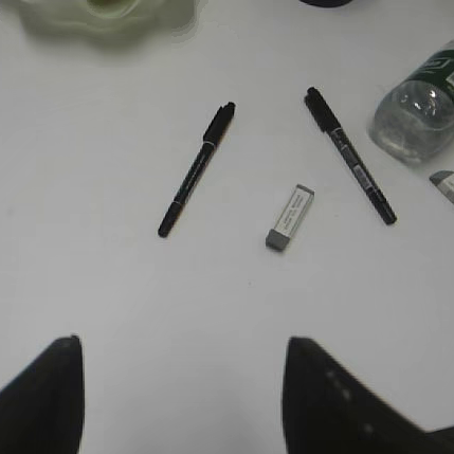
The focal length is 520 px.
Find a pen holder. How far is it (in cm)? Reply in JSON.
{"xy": [97, 16], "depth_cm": 47.7}
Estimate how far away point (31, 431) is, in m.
0.08
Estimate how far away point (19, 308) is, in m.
0.35
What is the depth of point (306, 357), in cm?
10.5
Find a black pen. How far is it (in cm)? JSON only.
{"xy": [315, 103], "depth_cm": 44.7}
